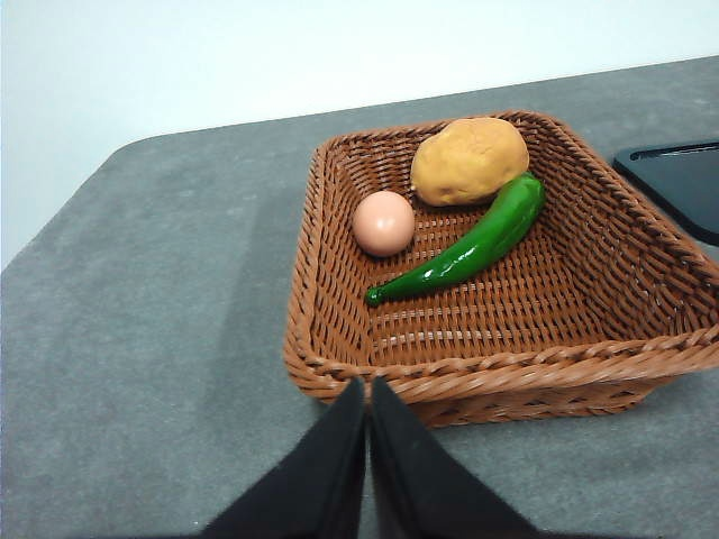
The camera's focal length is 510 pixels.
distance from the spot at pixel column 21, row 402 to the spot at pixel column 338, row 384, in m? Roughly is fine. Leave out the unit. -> 0.22
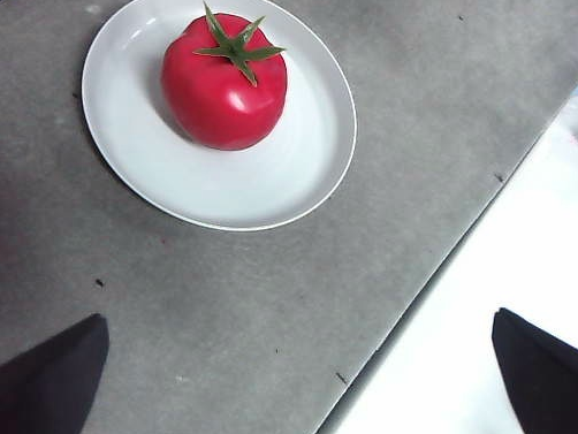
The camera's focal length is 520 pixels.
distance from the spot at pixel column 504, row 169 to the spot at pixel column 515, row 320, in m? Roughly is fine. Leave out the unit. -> 0.36
